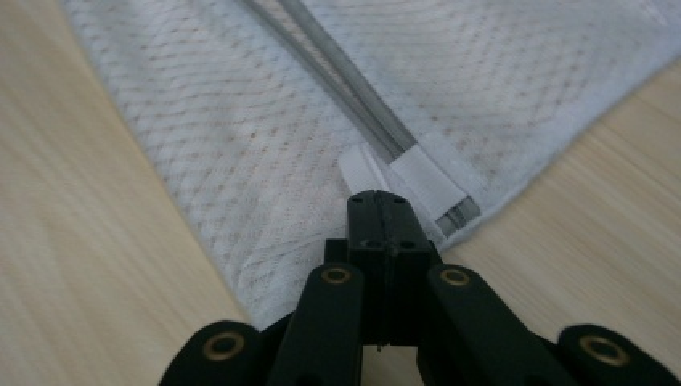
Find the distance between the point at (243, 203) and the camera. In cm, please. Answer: 11.5 cm
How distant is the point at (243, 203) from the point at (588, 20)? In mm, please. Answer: 156 mm
